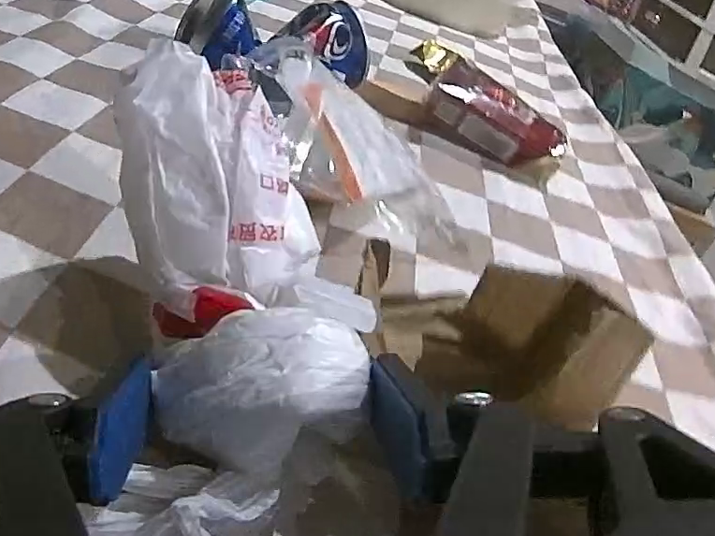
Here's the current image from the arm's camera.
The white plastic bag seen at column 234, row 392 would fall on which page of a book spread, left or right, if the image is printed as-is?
Left.
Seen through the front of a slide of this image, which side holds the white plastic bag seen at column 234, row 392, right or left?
Left.
